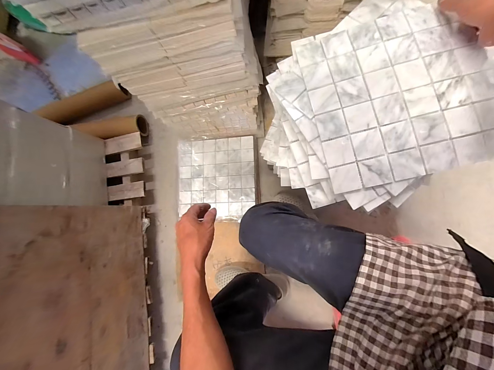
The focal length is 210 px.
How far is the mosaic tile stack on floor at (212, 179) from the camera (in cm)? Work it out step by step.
Edges: (220, 138), (220, 220)
Actual size ≈ 32.6 cm
Size in pixels = 220 - 138 = 82 px
Depth = focal length * actual size / size in pixels = 210 * 32.6 / 82 = 83.5 cm
